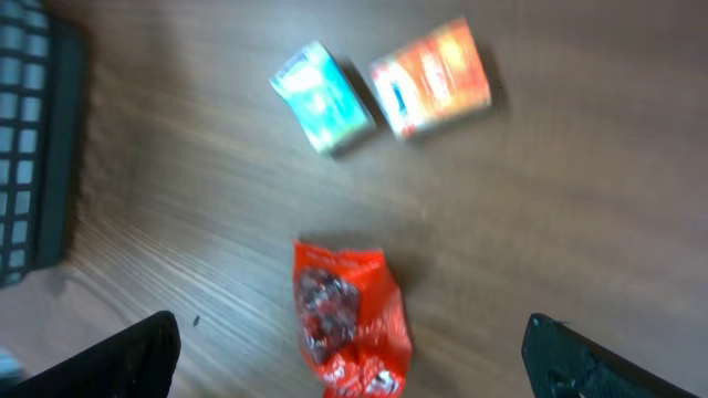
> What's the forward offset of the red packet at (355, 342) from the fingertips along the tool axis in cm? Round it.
14 centimetres or so.
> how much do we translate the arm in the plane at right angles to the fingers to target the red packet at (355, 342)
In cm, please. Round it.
Just 0 centimetres right and 15 centimetres down.
